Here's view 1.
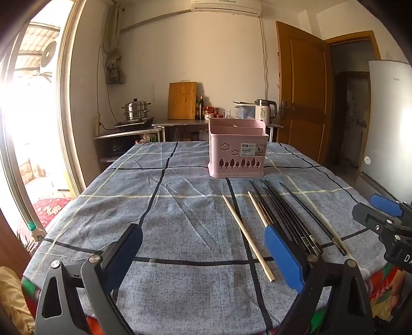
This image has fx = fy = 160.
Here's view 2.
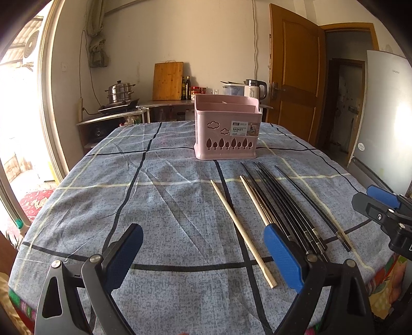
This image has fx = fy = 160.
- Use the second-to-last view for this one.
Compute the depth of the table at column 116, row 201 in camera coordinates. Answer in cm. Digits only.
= 29
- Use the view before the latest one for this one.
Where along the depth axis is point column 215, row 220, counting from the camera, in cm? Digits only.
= 25
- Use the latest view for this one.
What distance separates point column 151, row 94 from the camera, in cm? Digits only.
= 149
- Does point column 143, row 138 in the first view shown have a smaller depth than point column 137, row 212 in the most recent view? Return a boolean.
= False
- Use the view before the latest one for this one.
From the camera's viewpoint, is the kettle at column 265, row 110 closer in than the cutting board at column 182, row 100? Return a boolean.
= True
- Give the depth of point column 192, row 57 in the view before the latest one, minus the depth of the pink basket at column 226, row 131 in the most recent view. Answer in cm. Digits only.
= 107
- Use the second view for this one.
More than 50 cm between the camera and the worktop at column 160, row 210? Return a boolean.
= False
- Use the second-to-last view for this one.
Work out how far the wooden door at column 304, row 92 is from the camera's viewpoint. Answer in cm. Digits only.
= 123
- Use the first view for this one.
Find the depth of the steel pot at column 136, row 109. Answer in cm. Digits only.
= 133
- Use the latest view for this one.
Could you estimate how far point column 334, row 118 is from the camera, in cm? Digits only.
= 226
